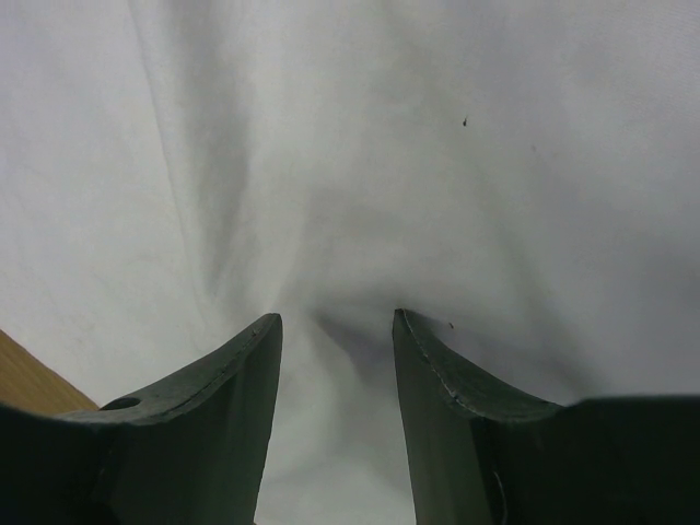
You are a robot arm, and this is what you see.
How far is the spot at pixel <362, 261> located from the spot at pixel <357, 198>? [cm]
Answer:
2.2 cm
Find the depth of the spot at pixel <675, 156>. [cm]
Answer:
10.5 cm
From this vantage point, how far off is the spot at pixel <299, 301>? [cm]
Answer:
16.3 cm
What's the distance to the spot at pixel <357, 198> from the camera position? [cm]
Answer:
14.1 cm
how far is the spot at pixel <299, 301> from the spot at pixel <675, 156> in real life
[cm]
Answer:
12.2 cm
